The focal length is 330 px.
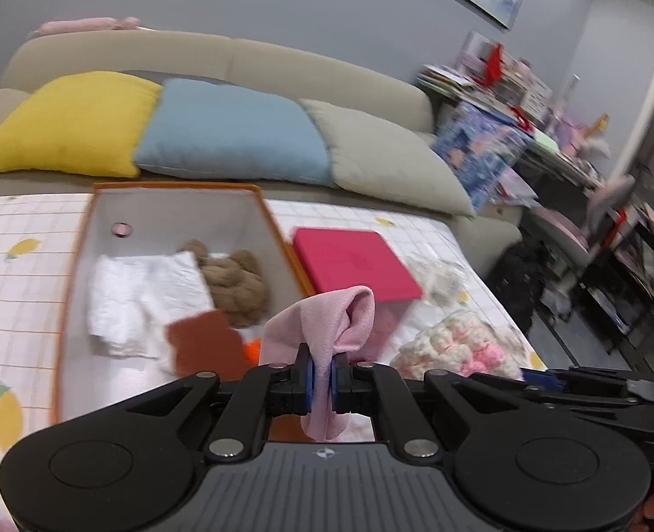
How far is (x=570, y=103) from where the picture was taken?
64.51 inches

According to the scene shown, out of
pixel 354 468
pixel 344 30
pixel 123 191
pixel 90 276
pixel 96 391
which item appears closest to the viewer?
pixel 354 468

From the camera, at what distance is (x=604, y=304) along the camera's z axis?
153.6 cm

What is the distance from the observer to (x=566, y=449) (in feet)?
0.154

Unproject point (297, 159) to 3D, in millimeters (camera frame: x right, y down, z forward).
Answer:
(-61, -225, 675)

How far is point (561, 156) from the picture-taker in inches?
48.64

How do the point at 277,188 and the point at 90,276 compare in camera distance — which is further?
the point at 277,188

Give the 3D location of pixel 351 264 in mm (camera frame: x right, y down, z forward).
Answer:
(25, -1, 343)

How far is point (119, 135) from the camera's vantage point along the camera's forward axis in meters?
0.516

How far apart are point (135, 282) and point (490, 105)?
137.3cm

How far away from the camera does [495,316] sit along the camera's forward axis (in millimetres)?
569

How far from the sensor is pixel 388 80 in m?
1.367

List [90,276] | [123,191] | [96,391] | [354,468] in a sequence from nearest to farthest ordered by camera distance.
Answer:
[354,468] < [96,391] < [90,276] < [123,191]

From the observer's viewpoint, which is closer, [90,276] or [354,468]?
[354,468]

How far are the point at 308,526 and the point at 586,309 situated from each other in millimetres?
2347

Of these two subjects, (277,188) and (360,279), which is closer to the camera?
(360,279)

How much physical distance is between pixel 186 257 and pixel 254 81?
1.046m

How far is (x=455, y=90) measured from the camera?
1.321 meters

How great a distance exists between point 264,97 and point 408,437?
887mm

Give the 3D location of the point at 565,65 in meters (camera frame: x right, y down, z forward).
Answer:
(1.728, -1.466, 1.602)

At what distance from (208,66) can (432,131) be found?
3.574ft

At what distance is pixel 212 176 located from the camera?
62.2 cm

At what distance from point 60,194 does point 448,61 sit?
6.039 ft
